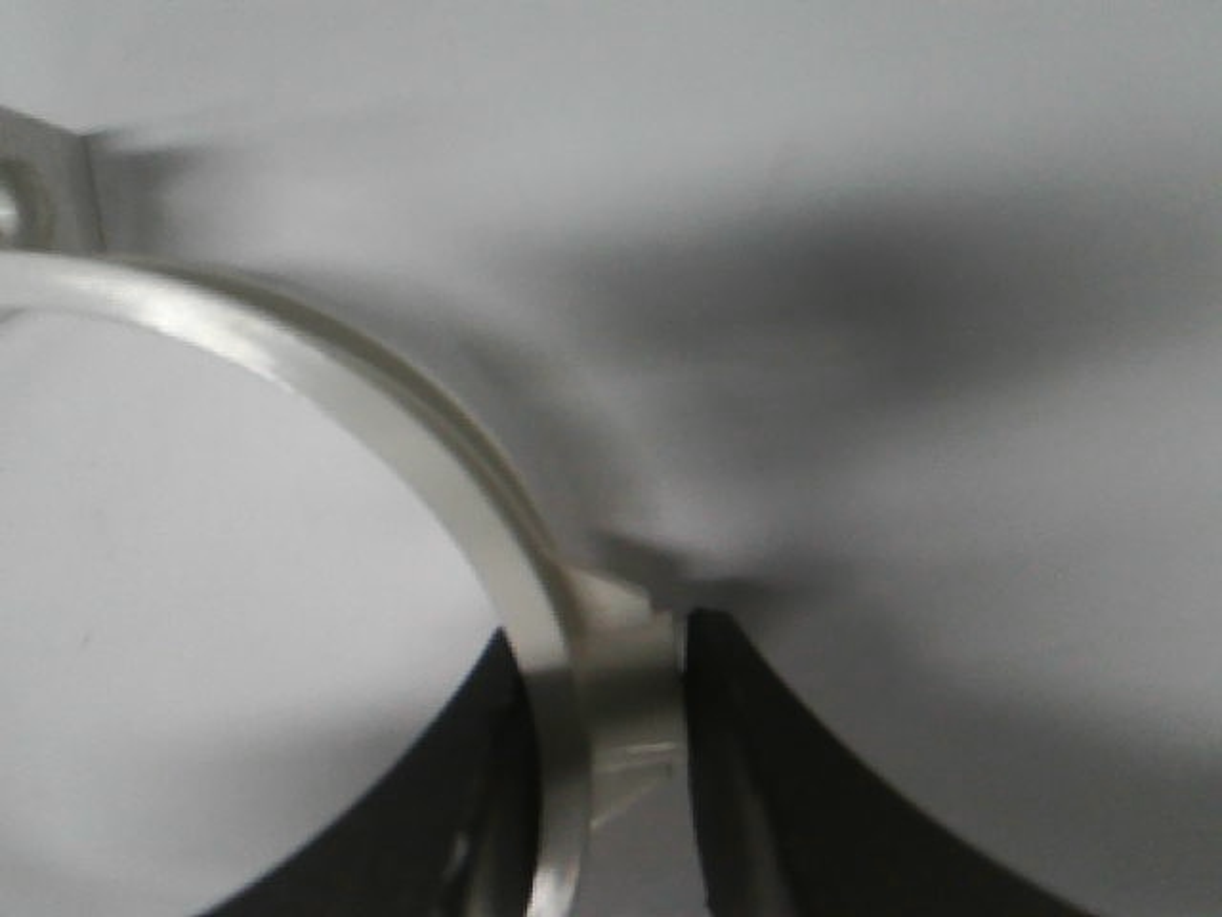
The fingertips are 0.017 m off the table.
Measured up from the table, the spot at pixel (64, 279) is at 0.033 m.
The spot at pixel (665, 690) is 0.022 m above the table.
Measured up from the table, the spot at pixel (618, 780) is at 0.020 m.
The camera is 0.130 m above the table.
